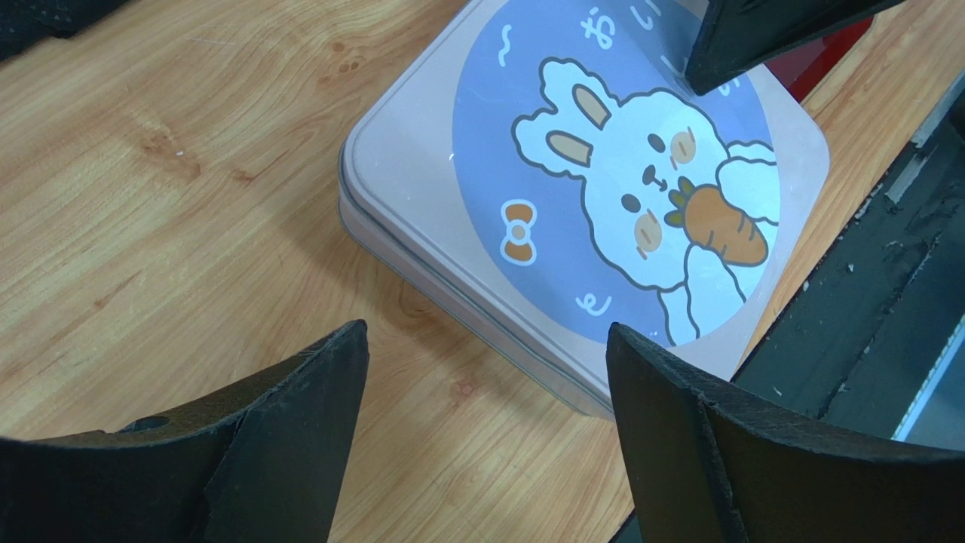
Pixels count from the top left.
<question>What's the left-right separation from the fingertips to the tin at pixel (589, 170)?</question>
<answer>Right: 41 mm</answer>
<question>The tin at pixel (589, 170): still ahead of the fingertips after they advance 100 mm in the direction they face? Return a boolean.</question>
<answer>False</answer>
